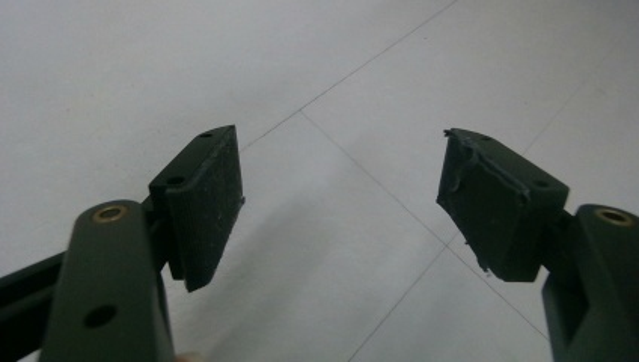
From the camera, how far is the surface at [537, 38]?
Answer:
Around 20.3 cm.
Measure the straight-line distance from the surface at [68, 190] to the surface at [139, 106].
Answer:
Around 4.8 cm.
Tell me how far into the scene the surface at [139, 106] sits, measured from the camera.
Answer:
Around 15.5 cm.
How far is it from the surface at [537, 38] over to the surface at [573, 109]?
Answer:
Around 5.5 cm.
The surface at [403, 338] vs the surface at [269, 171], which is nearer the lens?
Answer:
The surface at [403, 338].
